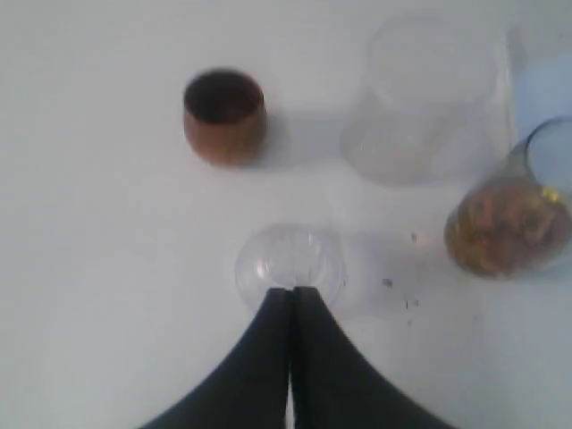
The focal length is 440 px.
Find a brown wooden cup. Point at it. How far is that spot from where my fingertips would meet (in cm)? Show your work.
Where the fingertips would meet: pixel (291, 312), depth ~ 12.0 cm
Brown wooden cup: pixel (225, 111), depth ~ 38.8 cm
Forward = object depth - fingertip depth = 38.8 - 12.0 = 26.8 cm
Right of the fingertips ~ -5.4 cm
Down from the fingertips ~ -10.6 cm
Total distance = sqrt(forward**2 + right**2 + down**2) = sqrt(26.8**2 + (-5.4)**2 + (-10.6)**2) = 29.3 cm
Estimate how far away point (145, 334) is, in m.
0.345
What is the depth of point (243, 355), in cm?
8.1
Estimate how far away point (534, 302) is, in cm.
38.5
